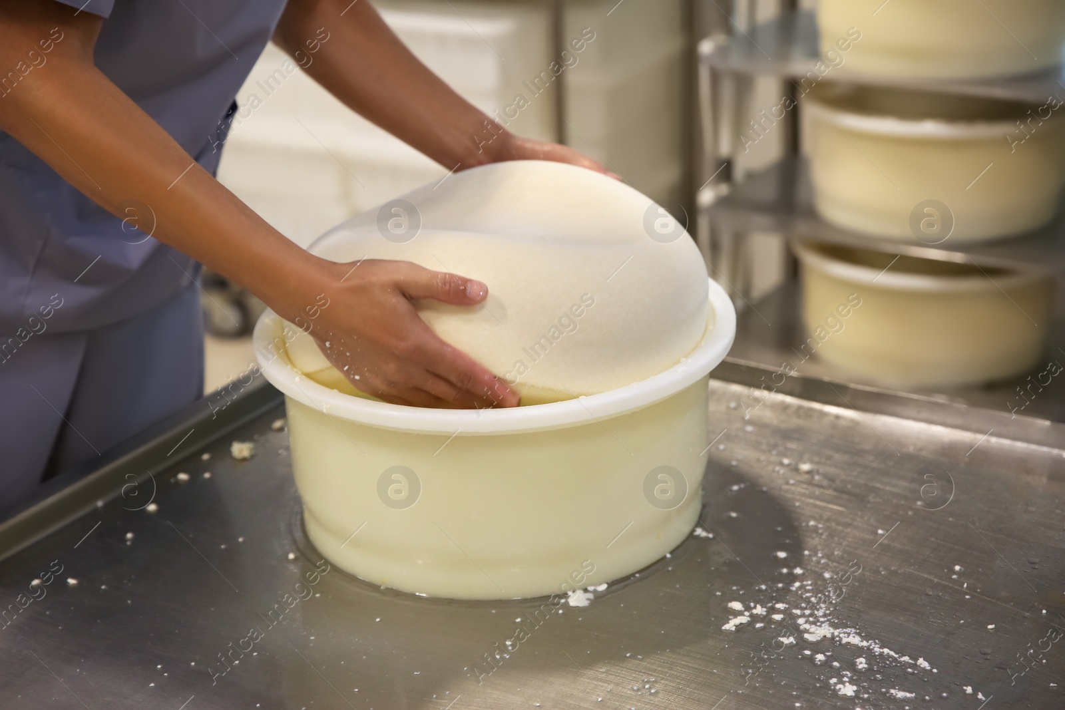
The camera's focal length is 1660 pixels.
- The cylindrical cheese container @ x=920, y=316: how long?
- 0.34 metres
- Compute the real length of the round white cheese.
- 0.31 metres
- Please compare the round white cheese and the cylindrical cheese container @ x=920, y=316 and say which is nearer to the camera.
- The round white cheese
